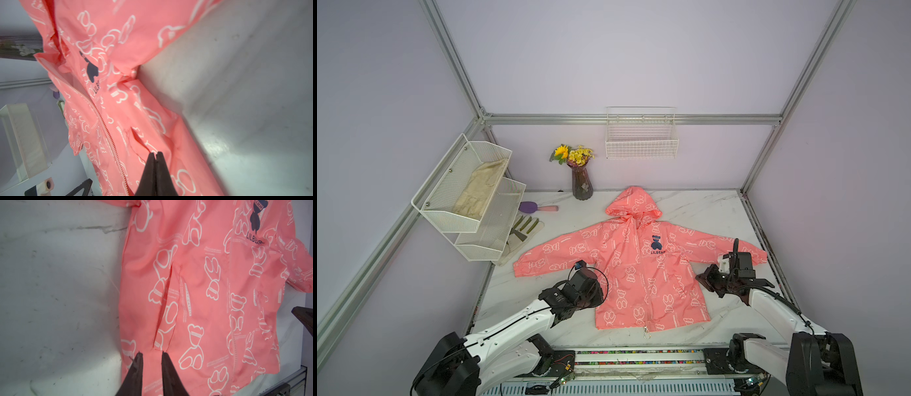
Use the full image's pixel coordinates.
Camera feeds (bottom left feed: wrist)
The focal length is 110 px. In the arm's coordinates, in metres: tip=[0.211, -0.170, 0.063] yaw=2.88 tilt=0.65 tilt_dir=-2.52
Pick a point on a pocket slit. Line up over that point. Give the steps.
Pocket slit: at (166, 305)
Going straight down, the gripper lands at: (143, 345)
Offset right in the picture ≈ 0.028 m
Offset up in the picture ≈ 0.042 m
Picture right, in the arm's axes = (cos(yaw), sin(yaw)) = (cos(2.88), sin(2.88)) = (-0.966, 0.259)
Picture up, in the arm's axes = (-sin(yaw), cos(yaw)) = (-0.259, -0.966)
Move = offset right * picture right + offset up * picture up = 0.028 * (-0.966, 0.259) + 0.042 * (-0.259, -0.966) = (-0.038, -0.033) m
Goal = tip + move = (0.211, -0.170) + (-0.038, -0.033) = (0.173, -0.203) m
Distance to move = sqrt((-0.038)^2 + (-0.033)^2) = 0.050 m
Already lined up (within 0.02 m)? 0.050 >= 0.02, so no
